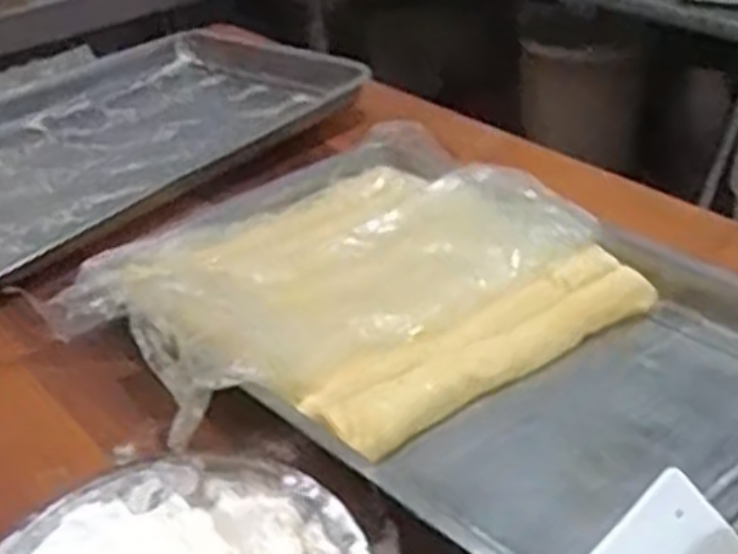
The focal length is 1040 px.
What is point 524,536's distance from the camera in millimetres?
706

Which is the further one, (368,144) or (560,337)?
(368,144)

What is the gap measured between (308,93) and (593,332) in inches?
25.65

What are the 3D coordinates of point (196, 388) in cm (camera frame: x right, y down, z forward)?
(-12.7, 8.2, 76.0)

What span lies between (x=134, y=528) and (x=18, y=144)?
744 millimetres

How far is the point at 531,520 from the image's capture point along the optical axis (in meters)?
0.720

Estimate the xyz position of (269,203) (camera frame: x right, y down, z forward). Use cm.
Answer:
(-10.5, -7.7, 108.9)

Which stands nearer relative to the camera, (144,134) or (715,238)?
(715,238)

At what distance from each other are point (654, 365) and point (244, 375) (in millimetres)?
346

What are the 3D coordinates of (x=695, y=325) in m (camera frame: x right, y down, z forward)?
(0.284, 0.042, 0.911)

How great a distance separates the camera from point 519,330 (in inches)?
35.02

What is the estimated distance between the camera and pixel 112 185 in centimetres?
122.1

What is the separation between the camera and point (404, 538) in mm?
718

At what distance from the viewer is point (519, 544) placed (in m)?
0.699

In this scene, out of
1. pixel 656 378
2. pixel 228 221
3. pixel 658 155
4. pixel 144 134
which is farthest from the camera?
pixel 658 155

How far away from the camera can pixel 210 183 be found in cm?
115.6

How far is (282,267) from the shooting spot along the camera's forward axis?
3.125 feet

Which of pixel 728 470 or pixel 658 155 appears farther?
pixel 658 155

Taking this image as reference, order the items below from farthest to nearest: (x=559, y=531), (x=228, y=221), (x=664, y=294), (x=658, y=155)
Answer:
(x=658, y=155), (x=228, y=221), (x=664, y=294), (x=559, y=531)

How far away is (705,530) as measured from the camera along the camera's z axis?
63.3 centimetres

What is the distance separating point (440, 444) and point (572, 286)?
0.722 ft

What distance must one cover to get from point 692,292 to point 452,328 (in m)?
0.228

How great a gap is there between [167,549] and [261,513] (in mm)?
65
